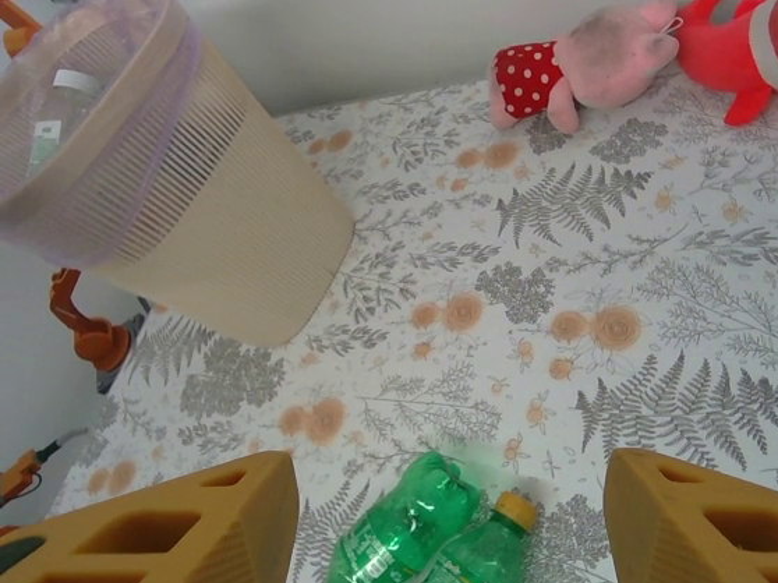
how far to strafe and how far to raise or lower to aim at the green bottles
In millimetres, please.
36 mm left; 270 mm down
How far forward of the tool tip is the green bottles, along the tool axis (millimetres)?
202 mm
What is the projected distance from the fingertips to the bin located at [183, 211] along the approach direction (millimetres)?
365 mm
